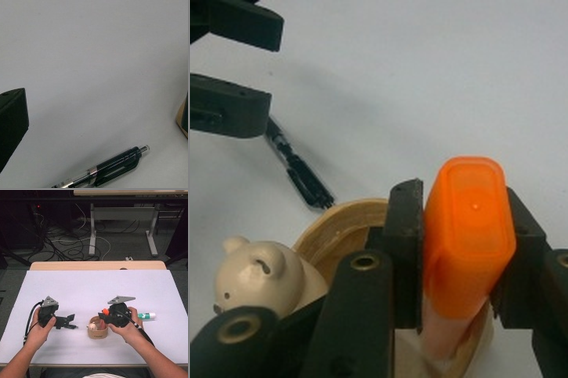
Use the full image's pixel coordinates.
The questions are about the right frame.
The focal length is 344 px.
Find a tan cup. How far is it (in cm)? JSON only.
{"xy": [338, 218], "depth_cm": 12.7}
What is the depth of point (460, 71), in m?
0.278
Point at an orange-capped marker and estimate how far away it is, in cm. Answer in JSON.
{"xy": [469, 229], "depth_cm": 7.3}
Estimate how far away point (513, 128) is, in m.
0.236
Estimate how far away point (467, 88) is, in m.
0.266
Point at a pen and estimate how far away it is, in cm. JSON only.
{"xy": [294, 169], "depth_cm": 24.6}
